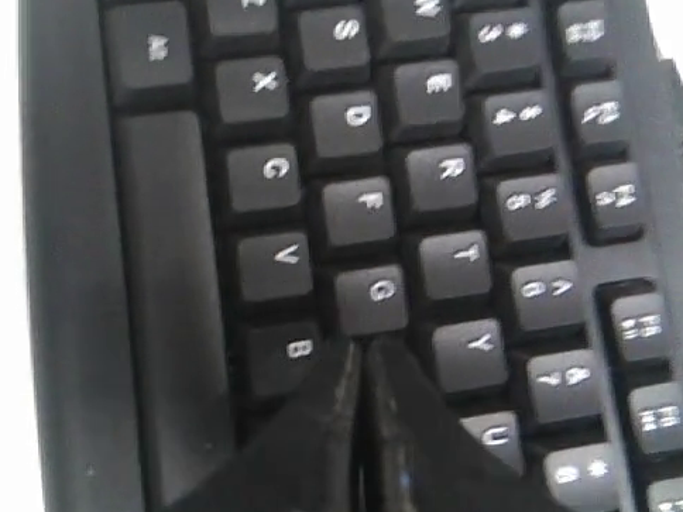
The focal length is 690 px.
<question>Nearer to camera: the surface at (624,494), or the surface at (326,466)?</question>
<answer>surface at (326,466)</answer>
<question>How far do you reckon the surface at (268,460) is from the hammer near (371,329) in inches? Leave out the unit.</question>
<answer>Not in the image</answer>
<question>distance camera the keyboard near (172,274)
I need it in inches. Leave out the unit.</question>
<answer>5.6</answer>
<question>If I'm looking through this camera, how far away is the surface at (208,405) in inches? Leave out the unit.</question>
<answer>5.5</answer>
